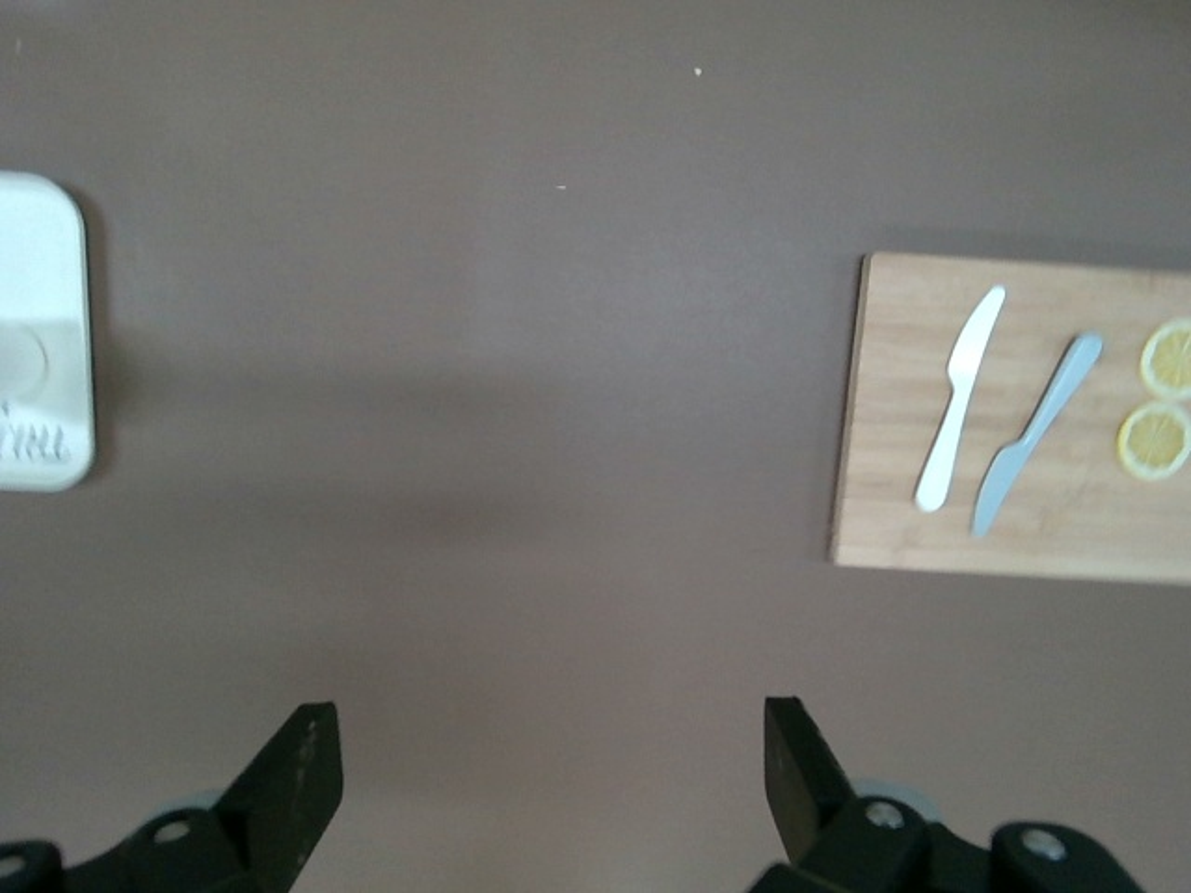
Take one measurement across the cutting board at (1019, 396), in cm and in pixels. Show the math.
Actual size ≈ 23.8 cm
Edges: (1010, 574), (1027, 264)
Size in the image = √((1027 − 1010)² + (574 − 264)²) = 310 px
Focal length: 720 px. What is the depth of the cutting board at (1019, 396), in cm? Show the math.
Depth = focal length × actual size ÷ size in the image = 720 × 23.8 ÷ 310 = 55.3 cm
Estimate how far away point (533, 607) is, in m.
0.57
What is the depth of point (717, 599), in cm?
57.2
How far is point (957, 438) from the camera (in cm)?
54.1
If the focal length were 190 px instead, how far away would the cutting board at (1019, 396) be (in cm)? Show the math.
Depth = focal length × actual size ÷ size in the image = 190 × 23.8 ÷ 310 = 14.6 cm
